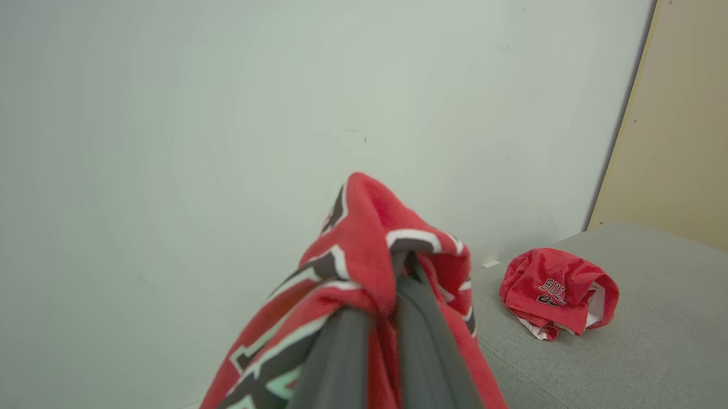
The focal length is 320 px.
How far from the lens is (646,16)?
121.1cm

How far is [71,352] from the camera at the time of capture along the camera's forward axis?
469mm

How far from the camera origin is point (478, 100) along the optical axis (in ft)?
2.673

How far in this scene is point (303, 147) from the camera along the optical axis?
1.943 ft

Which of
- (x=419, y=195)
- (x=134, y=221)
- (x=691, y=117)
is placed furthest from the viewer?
(x=691, y=117)

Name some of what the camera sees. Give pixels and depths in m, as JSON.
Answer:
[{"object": "red garment", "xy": [559, 293], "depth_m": 0.490}, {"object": "seat", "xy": [660, 345], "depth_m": 0.450}]

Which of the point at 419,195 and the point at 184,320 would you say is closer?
the point at 184,320

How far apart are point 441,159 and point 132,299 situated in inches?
27.58

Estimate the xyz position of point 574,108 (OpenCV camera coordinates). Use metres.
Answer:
(0.750, -0.345, 1.091)

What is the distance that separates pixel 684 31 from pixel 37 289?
195.3 centimetres

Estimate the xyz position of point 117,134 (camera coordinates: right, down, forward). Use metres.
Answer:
(-0.338, -0.096, 0.432)

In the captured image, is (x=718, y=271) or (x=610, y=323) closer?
(x=610, y=323)

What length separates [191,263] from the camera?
538 mm

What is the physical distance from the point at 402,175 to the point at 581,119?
0.863 metres

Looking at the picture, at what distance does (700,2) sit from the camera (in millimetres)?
1039

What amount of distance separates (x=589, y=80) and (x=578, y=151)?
269mm

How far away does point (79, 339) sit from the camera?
472 millimetres

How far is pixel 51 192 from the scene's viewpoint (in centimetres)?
40.8
